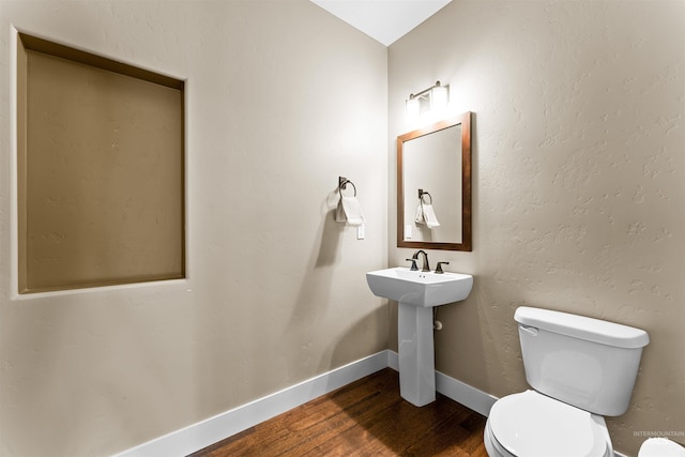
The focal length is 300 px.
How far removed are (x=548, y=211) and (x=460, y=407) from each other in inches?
50.8

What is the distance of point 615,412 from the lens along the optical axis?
117 centimetres

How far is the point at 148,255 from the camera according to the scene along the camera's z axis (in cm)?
146

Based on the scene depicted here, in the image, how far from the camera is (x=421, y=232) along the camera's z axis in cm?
215

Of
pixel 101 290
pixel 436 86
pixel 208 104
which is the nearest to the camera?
pixel 101 290

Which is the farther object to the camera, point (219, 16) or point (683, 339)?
point (219, 16)

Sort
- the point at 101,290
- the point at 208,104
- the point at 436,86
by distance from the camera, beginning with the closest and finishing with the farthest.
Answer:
the point at 101,290 → the point at 208,104 → the point at 436,86

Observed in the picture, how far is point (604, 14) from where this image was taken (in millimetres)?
1319

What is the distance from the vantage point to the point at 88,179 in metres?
1.31

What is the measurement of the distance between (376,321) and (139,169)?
1.85 metres

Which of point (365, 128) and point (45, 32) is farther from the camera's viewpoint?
point (365, 128)

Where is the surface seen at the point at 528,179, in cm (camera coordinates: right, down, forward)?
(99, -26, 158)

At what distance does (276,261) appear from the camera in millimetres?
1802

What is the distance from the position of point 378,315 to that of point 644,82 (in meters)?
1.96

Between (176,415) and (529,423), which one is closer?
(529,423)

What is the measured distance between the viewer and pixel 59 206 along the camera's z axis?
4.11ft

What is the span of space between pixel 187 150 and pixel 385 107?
1550 mm

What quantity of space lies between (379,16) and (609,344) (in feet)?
7.50

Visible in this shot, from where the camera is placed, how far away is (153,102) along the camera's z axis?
58.3 inches

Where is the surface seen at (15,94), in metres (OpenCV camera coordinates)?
(-1.25, -0.51, 1.13)

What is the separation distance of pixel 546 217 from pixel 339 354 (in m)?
1.54

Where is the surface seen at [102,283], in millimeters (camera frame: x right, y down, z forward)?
(-1096, 249, 1347)

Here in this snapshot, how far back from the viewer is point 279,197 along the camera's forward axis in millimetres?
1812
